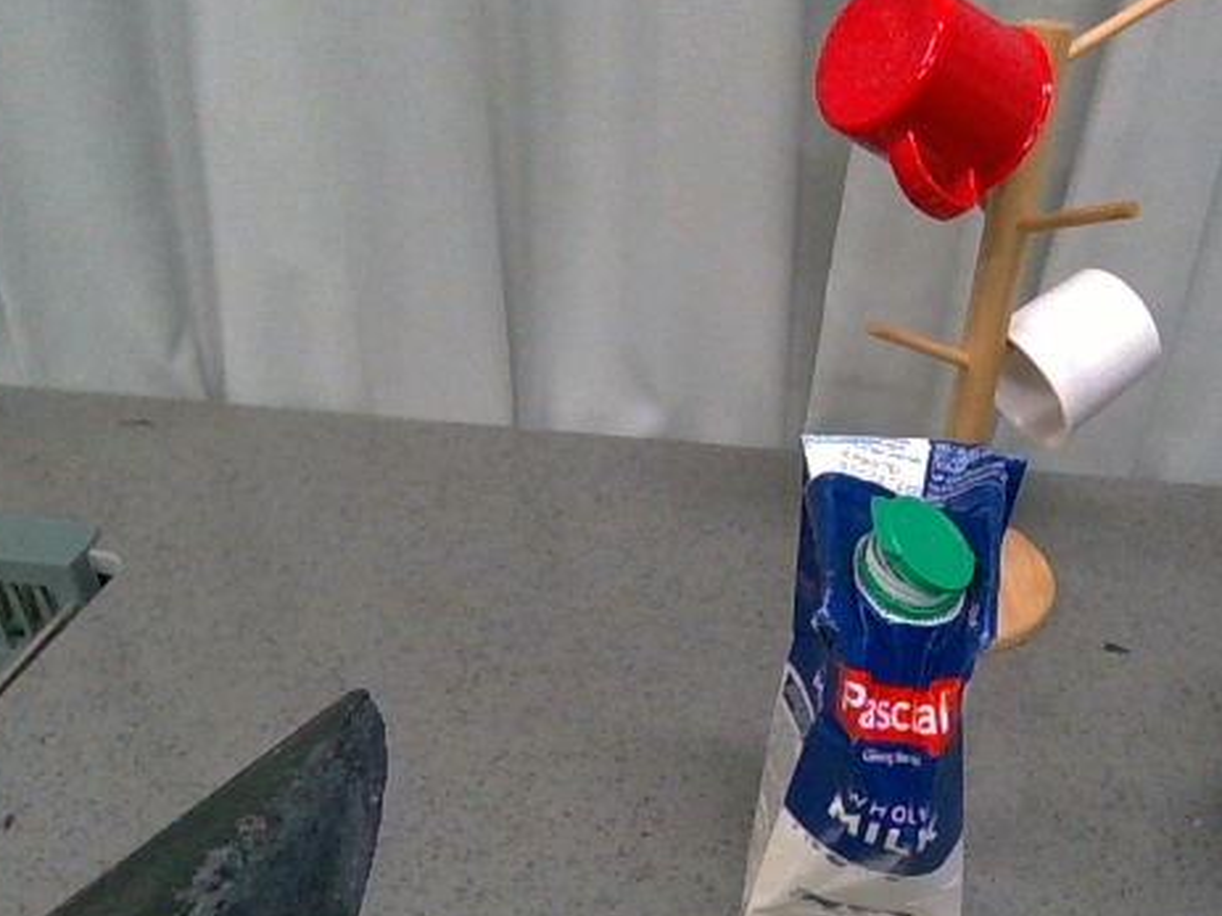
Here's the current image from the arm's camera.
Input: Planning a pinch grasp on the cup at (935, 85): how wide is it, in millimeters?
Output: Edge to edge, the cup at (935, 85) spans 93 mm.
